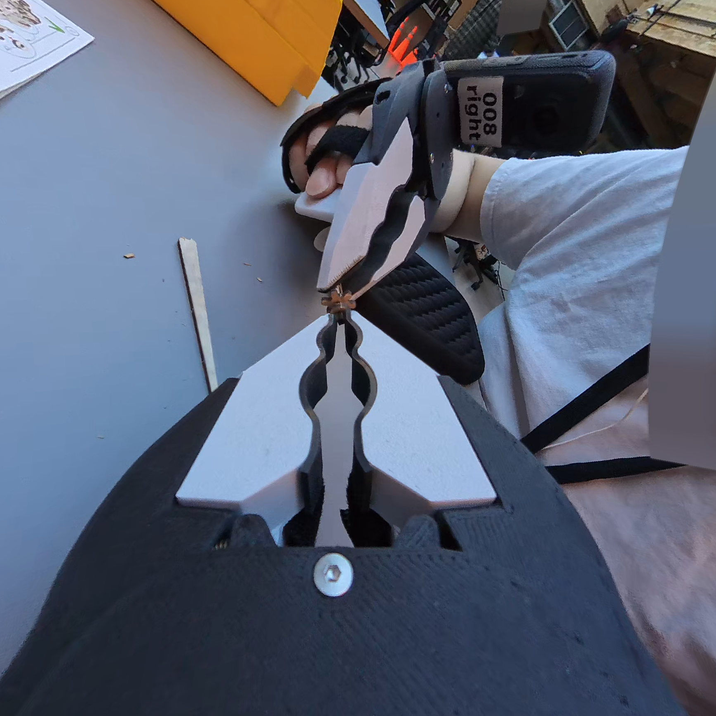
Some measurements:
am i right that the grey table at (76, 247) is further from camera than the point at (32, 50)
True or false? false
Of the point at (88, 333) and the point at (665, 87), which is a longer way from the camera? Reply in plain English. The point at (665, 87).
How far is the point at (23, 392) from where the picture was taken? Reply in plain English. 10.2 centimeters from the camera.
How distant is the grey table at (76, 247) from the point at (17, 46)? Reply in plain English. My estimate is 12.8 centimeters.
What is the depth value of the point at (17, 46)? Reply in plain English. I'd say 15.4 centimeters.
